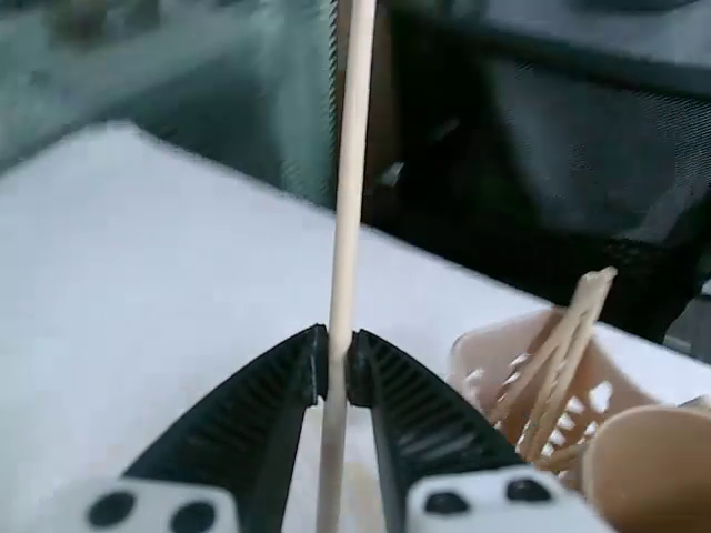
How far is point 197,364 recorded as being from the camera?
0.414 meters

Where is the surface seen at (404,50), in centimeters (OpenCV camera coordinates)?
(5.1, -28.6, 66.4)

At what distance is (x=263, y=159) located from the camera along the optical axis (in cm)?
105.3

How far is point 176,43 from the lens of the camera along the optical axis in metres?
0.794

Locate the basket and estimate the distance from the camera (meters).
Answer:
[501, 366], 0.269 meters

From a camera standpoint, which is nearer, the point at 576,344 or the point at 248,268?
the point at 576,344

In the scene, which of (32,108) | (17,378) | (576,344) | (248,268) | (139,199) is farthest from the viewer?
(32,108)

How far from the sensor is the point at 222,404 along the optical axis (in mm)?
100

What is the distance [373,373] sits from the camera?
4.55 inches

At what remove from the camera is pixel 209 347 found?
428mm

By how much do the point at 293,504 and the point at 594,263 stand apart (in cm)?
57.3

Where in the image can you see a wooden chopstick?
(352, 168)

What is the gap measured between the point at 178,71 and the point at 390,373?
2.762 ft

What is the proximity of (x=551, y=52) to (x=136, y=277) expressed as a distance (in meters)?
0.491

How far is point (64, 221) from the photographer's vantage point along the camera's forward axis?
0.539 m

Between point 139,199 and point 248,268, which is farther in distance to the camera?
point 139,199

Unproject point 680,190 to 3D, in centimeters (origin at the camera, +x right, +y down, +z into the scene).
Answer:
(38.0, -9.3, 60.9)

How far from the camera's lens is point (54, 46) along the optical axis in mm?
651

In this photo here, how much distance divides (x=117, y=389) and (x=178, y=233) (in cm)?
18.8
